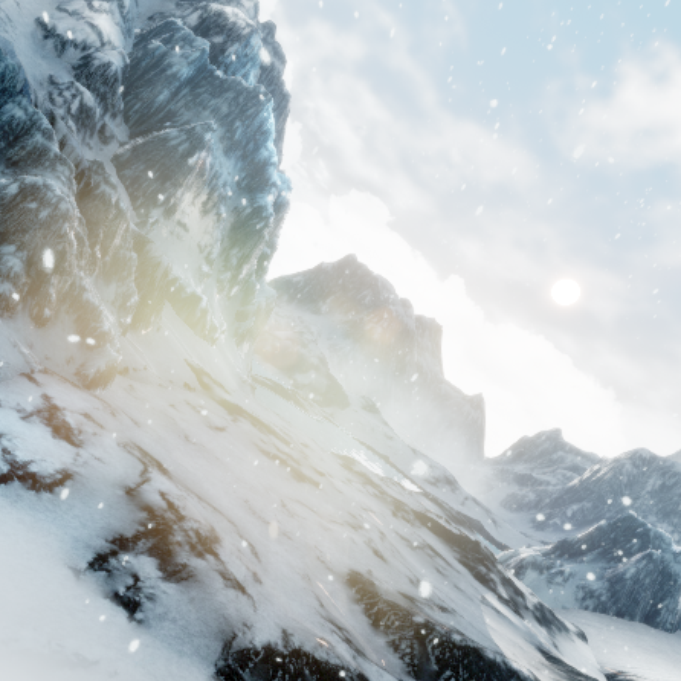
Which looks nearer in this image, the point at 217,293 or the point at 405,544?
the point at 405,544

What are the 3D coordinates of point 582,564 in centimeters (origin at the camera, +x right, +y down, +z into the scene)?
(1423, 1317, 2908)

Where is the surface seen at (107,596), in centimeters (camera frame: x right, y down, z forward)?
(-265, 290, 556)

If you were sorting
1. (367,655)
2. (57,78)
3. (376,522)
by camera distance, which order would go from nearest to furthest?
(367,655)
(376,522)
(57,78)

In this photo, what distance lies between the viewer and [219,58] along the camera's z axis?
28067 millimetres

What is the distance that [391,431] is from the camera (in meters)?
61.0

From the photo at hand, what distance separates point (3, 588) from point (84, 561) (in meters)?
1.02

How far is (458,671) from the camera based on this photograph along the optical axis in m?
8.86

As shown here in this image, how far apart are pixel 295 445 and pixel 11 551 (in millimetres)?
13651

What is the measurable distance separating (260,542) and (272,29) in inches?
1795

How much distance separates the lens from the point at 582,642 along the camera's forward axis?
22133mm

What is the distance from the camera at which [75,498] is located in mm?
6665

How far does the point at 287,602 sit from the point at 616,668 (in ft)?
64.8

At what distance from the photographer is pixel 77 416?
850 centimetres

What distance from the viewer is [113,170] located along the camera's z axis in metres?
21.6

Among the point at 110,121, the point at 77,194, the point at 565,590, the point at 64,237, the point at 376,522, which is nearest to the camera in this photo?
the point at 64,237

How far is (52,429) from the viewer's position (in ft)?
25.0

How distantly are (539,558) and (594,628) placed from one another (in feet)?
14.3

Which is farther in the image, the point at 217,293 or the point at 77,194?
the point at 217,293

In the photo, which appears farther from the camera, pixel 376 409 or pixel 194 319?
pixel 376 409

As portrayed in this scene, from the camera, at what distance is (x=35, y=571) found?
17.3 ft

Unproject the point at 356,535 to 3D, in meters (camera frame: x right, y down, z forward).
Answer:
(0.43, 5.43, 13.71)

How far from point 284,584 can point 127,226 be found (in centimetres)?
1091
